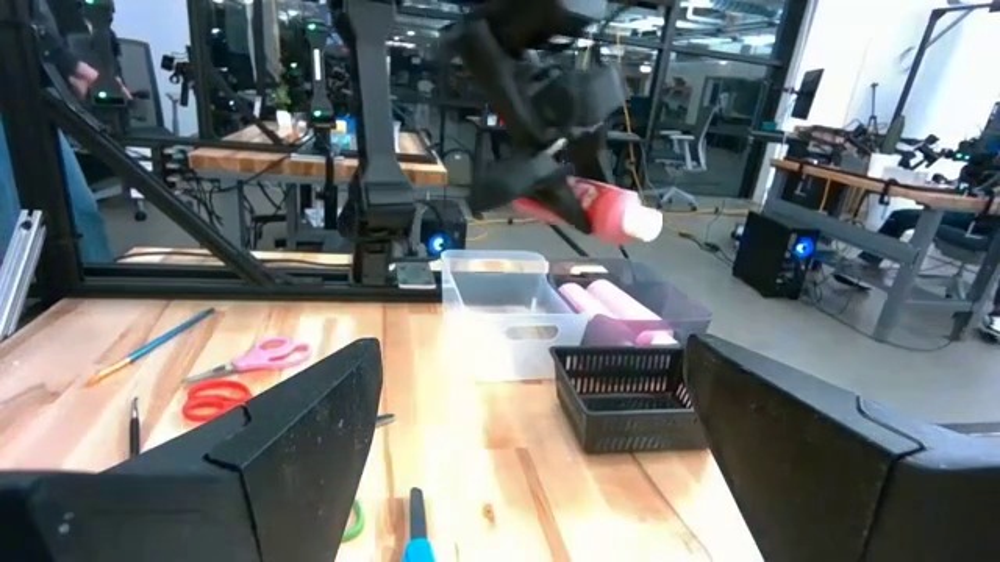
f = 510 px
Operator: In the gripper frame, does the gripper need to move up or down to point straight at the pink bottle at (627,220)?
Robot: Shift down.
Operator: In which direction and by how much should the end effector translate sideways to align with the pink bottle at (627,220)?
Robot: Just about 10.3 centimeters right.
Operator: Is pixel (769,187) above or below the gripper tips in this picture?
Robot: In the picture, pixel (769,187) is above the gripper tips.
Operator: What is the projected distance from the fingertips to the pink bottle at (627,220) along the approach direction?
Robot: That'd be 34.7 centimeters.
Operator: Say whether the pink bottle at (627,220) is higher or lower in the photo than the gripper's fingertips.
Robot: The pink bottle at (627,220) is higher in the photo.
